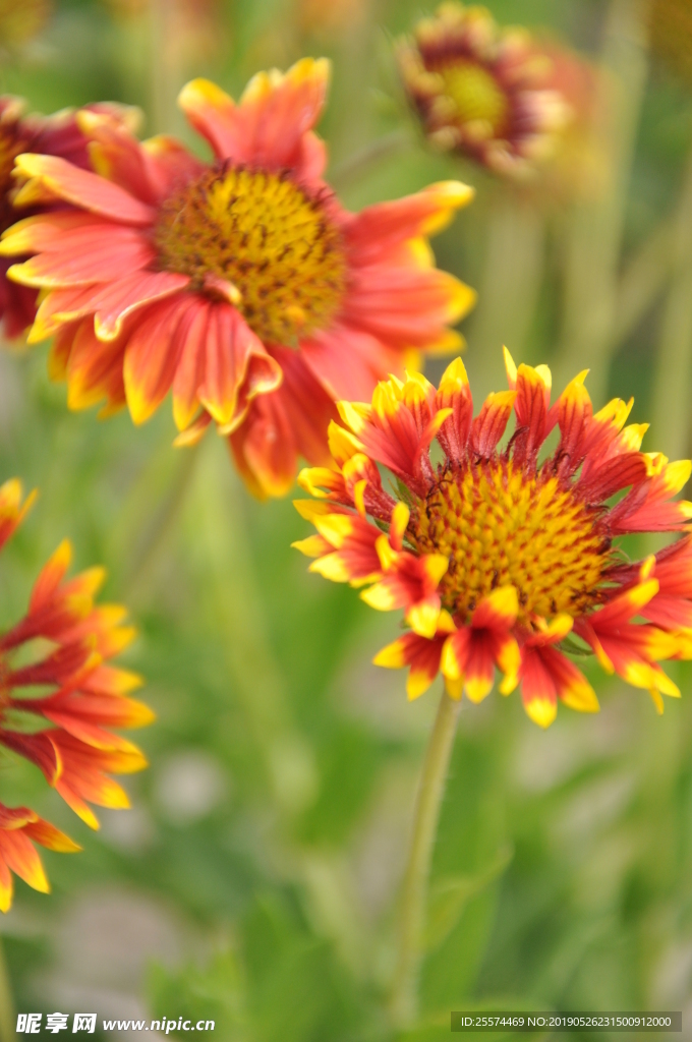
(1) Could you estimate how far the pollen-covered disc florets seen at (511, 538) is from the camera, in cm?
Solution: Roughly 18.5 centimeters
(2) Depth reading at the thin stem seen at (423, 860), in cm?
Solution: Roughly 19.3 centimeters
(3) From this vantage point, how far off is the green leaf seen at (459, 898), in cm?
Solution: Roughly 20.2 centimeters
